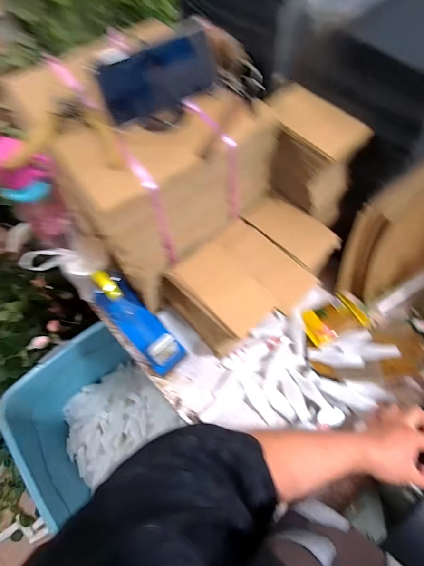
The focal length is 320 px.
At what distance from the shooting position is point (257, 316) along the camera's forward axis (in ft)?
1.486

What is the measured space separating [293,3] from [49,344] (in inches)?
49.32

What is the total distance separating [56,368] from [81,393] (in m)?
0.208

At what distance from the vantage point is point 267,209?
55.2 centimetres

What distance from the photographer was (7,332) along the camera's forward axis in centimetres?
126.0

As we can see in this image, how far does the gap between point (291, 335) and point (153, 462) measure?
415 mm

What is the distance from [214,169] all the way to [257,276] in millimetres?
166

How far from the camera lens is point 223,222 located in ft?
1.753

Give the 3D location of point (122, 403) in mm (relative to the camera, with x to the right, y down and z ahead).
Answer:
(-358, 482, 1288)

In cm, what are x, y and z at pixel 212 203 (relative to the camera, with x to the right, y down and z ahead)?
(0.1, -12.0, 48.3)

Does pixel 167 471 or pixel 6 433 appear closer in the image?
pixel 167 471

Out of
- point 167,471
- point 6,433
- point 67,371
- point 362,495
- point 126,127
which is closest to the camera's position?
point 167,471

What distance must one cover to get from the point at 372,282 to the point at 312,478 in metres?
0.377

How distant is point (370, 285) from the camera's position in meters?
0.601

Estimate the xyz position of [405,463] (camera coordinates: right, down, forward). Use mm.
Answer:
(240, 223, 398)

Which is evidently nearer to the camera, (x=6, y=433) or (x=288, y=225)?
(x=288, y=225)

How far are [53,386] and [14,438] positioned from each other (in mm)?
195

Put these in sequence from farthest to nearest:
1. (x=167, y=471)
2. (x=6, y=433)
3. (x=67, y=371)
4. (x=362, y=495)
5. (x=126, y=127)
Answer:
1. (x=67, y=371)
2. (x=6, y=433)
3. (x=362, y=495)
4. (x=126, y=127)
5. (x=167, y=471)

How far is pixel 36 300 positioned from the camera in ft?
4.203

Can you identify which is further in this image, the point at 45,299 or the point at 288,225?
the point at 45,299

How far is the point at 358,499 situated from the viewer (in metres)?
0.470

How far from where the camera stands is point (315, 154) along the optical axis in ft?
1.478

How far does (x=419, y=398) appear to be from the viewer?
21.72 inches
